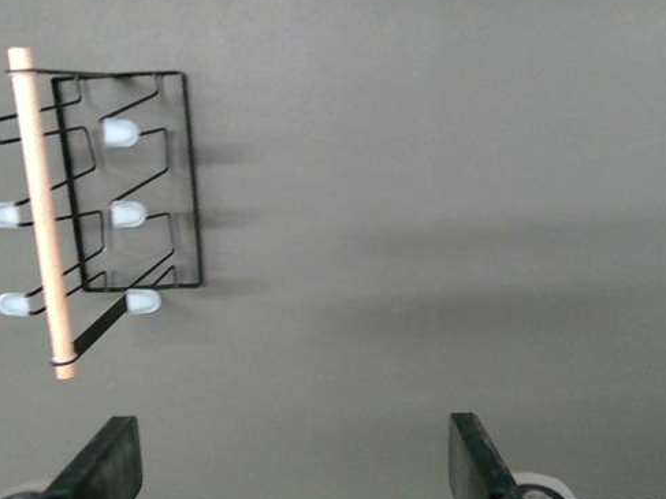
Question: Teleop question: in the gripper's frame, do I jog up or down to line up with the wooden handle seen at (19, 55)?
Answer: Up.

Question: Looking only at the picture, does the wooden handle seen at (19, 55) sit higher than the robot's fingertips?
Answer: Yes.

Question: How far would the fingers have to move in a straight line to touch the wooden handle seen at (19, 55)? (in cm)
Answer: 34 cm.

